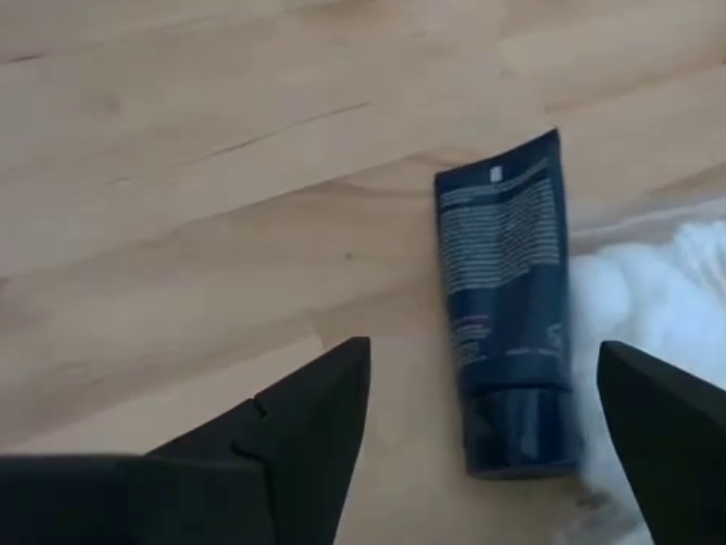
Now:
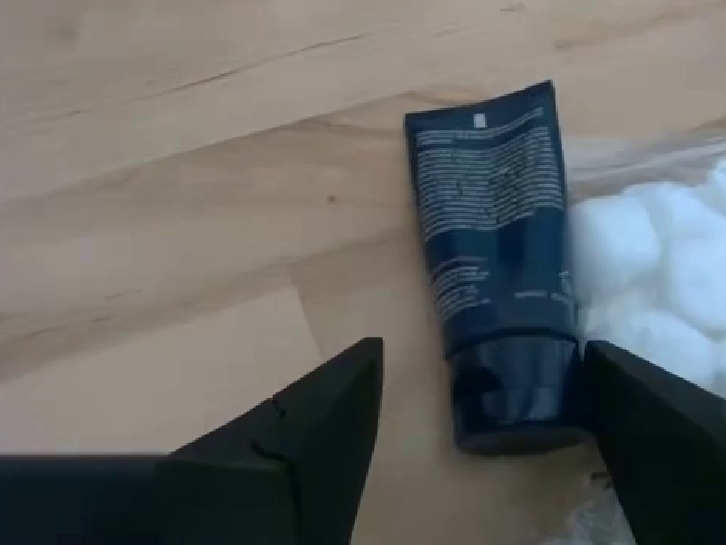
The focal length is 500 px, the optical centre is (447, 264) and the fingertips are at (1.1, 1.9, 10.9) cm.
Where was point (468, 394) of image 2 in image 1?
[479, 436]
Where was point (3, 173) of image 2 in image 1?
[60, 236]
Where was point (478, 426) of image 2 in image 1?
[486, 464]
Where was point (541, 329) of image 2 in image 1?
[542, 381]
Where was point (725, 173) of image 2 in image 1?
[687, 236]
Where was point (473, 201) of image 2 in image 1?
[486, 257]
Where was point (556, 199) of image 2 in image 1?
[554, 254]
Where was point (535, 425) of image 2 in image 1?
[535, 464]
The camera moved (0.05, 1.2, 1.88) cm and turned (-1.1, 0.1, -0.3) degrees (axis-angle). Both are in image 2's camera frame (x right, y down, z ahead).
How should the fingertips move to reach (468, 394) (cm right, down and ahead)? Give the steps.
In image 1: (479, 436)
Lens distortion: small
With the camera's turn undone = (479, 436) rotated by (1.1, -0.1, 0.3) degrees = (477, 425)
Disparity in y = 425 - 394 = 31 px
Pixels from centre = 425 - 264 = 161 px
Depth = (focal length · move down - pixels from centre · move ahead) / disparity = (500 · 1.2 - 161 · 1.88) / 31 = (600 - 302.68) / 31 = 297.32 / 31 = 9.6 cm
Right of the camera = (x - centre x) · depth / focal length = (468 - 447) · 9.6 / 500 = 0.4 cm
Down from the camera = (y - centre y) · depth / focal length = (394 - 264) · 9.6 / 500 = 2.5 cm
From the fingertips = (right, down, depth) - fingertips = (0.4, 2.5, 9.6) - (1.1, 1.9, 10.9) = (-0.7, 0.6, -1.3) cm
Between the fingers? yes
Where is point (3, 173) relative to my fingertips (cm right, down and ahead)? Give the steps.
In image 1: (60, 236)
Lens distortion: small
With the camera's turn undone = (60, 236) rotated by (1.1, -0.1, 0.3) degrees = (58, 224)
Disparity in x = 58 - 3 = 55 px
Pixels from centre = 58 - 447 = -389 px
Depth = (focal length · move right - pixels from centre · move ahead) / disparity = (500 · 0.05 - (-389) · 1.88) / 55 = (25 - (-731.32)) / 55 = 756.32 / 55 = 13.8 cm
Right of the camera = (x - centre x) · depth / focal length = (3 - 447) · 13.8 / 500 = -12.3 cm
Down from the camera = (y - centre y) · depth / focal length = (173 - 264) · 13.8 / 500 = -2.5 cm
From the fingertips = (right, down, depth) - fingertips = (-12.3, -2.5, 13.8) - (1.1, 1.9, 10.9) = (-13.4, -4.4, 2.9) cm
Between the fingers? no
